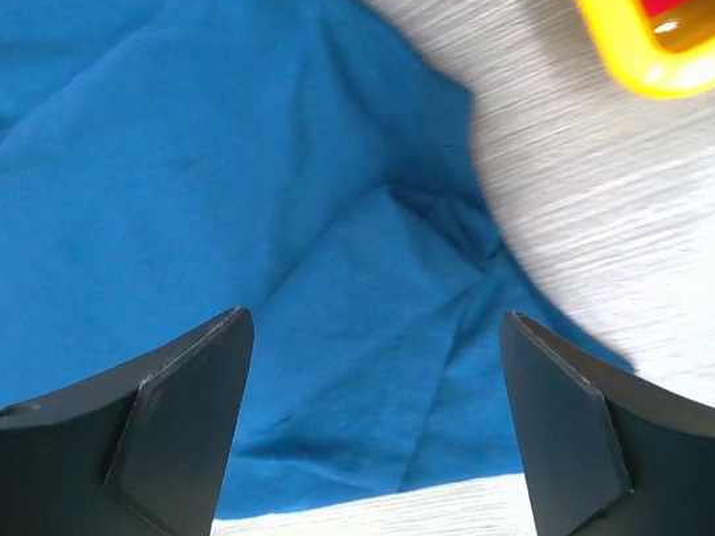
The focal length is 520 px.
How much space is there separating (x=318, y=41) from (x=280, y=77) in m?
0.025

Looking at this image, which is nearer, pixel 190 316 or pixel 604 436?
pixel 604 436

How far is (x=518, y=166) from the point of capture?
8.54 inches

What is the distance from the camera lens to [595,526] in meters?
0.084

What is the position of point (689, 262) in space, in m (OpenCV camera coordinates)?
(0.136, -0.002, 0.205)

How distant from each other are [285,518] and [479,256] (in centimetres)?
20.6

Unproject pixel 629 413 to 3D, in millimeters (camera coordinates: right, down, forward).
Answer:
(40, 22, 75)

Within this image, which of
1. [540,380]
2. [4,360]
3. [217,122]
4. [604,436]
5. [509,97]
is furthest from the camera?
[4,360]

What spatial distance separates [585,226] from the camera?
21.4 cm

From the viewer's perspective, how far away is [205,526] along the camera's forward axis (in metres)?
0.119

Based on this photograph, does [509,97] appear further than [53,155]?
No

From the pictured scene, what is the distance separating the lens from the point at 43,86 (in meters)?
0.286

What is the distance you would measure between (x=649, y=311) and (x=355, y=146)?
0.484 ft

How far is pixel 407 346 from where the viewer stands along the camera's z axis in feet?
0.836

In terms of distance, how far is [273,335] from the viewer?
25.5 centimetres

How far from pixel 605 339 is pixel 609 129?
9.1 cm

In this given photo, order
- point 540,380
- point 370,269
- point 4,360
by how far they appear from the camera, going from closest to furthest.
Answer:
point 540,380 < point 370,269 < point 4,360

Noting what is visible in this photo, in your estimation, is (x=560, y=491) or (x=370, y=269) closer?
(x=560, y=491)

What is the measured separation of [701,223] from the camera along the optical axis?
199 mm

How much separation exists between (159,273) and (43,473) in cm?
24.1

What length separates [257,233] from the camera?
26.6 centimetres

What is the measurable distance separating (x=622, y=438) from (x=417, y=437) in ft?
0.661

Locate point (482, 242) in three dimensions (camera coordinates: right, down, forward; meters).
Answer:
(0.054, -0.011, 0.222)
